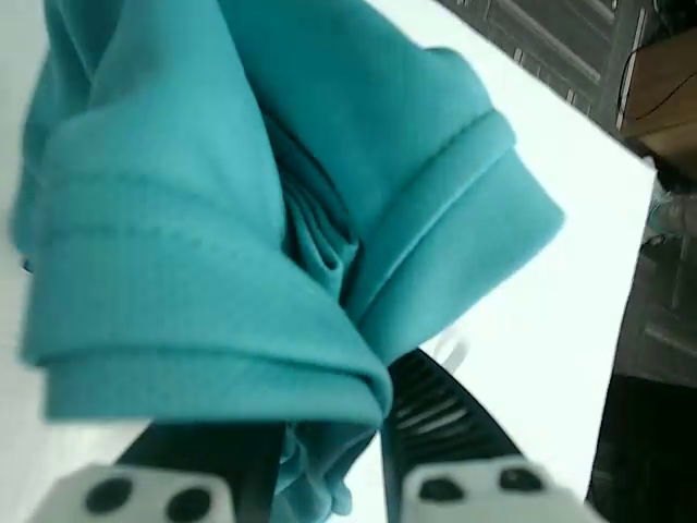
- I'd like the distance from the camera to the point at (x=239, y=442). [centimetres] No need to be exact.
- Maybe 9 centimetres.
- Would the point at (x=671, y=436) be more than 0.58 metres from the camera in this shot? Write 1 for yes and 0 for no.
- 1
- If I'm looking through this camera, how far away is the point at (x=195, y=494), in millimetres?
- It's 73 millimetres away.
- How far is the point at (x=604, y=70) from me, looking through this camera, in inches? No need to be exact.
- The point at (x=604, y=70) sits about 58 inches away.
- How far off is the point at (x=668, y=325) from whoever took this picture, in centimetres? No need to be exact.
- The camera is 148 centimetres from the point at (x=668, y=325).
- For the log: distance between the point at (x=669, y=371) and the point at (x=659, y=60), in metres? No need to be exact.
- approx 0.93 metres
